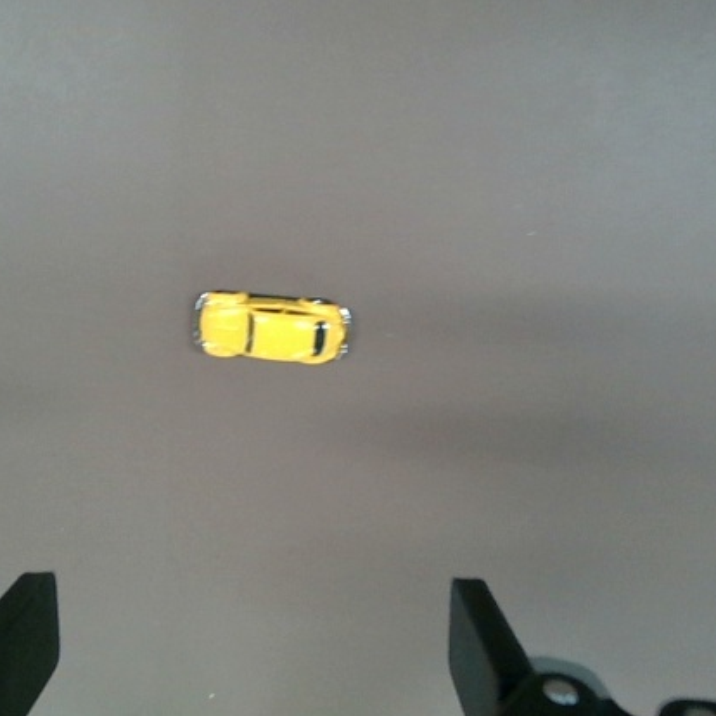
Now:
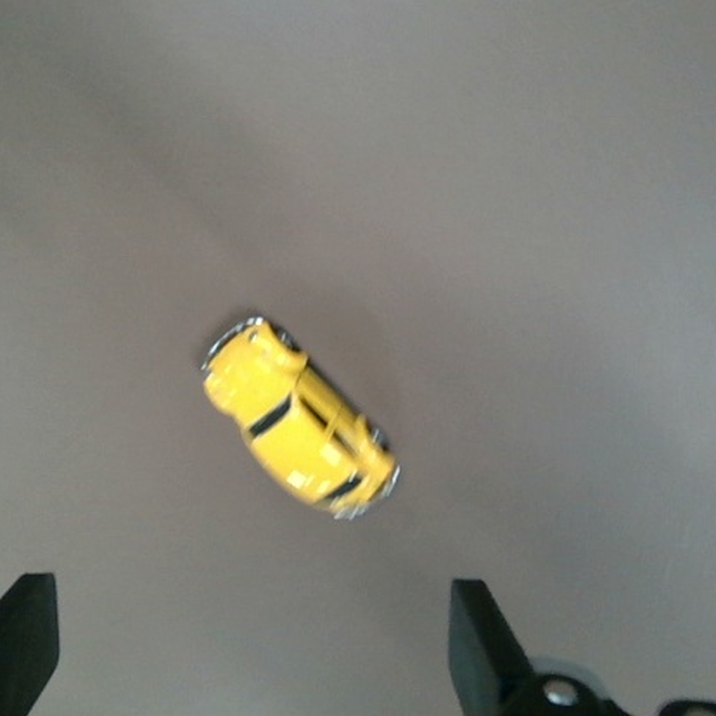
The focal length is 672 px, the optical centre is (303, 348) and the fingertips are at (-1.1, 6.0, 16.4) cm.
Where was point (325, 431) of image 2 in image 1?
[282, 314]
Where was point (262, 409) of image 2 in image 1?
[242, 332]
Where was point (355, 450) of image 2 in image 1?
[309, 312]
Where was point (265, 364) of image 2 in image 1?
[225, 310]
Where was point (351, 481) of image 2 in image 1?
[321, 330]
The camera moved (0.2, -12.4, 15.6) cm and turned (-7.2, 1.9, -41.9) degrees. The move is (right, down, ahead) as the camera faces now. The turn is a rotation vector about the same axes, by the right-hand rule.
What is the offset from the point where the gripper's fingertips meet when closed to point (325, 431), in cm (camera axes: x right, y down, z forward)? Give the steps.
In image 1: (282, 314)
Lens distortion: small
Corrected for the turn = (282, 314) rotated by (7.2, -1.9, 41.9) degrees = (320, 222)
Parallax in y = 222 − 431 = -209 px
Pixels from centre = 222 − 348 = -126 px
Depth = (focal length × move down − pixels from centre × move ahead) / parallax = (672 × (-12.4) − (-126) × 15.6) / (-209) = (-8332.8 − (-1965.6)) / (-209) = -6367.2 / (-209) = 30.5 cm
Right of the camera = (x − centre x) × depth / focal length = (325 − 303) × 30.5 / 672 = 1.0 cm
Down from the camera = (y − centre y) × depth / focal length = (431 − 348) × 30.5 / 672 = 3.8 cm
From the fingertips = (right, down, depth) − fingertips = (1.0, 3.8, 30.5) − (-1.1, 6.0, 16.4) = (2.1, -2.2, 14.1) cm
Between the fingers? no
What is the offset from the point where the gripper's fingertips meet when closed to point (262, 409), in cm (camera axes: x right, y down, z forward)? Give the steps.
In image 1: (242, 332)
Lens distortion: small
Corrected for the turn = (242, 332) rotated by (7.2, -1.9, 41.9) degrees = (277, 209)
Parallax in y = 209 − 409 = -200 px
Pixels from centre = 209 − 348 = -139 px
Depth = (focal length × move down − pixels from centre × move ahead) / parallax = (672 × (-12.4) − (-139) × 15.6) / (-200) = (-8332.8 − (-2168.4)) / (-200) = -6164.4 / (-200) = 30.8 cm
Right of the camera = (x − centre x) × depth / focal length = (262 − 303) × 30.8 / 672 = -1.9 cm
Down from the camera = (y − centre y) × depth / focal length = (409 − 348) × 30.8 / 672 = 2.8 cm
From the fingertips = (right, down, depth) − fingertips = (-1.9, 2.8, 30.8) − (-1.1, 6.0, 16.4) = (-0.8, -3.2, 14.4) cm
Between the fingers? no
